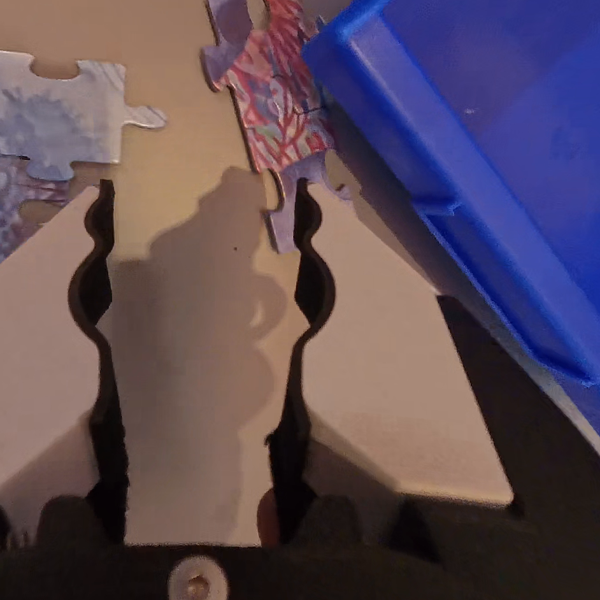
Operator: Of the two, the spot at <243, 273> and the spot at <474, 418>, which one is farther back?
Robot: the spot at <243, 273>
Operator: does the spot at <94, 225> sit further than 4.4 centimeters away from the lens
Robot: yes
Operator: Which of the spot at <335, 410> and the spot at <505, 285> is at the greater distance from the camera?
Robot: the spot at <505, 285>
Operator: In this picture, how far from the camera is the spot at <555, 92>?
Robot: about 21.5 centimeters
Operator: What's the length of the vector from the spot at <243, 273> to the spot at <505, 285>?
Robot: about 8.6 centimeters
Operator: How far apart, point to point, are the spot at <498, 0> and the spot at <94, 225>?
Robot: about 17.8 centimeters
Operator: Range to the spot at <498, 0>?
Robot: about 19.7 centimeters
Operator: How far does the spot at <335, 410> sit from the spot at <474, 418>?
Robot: about 1.9 centimeters
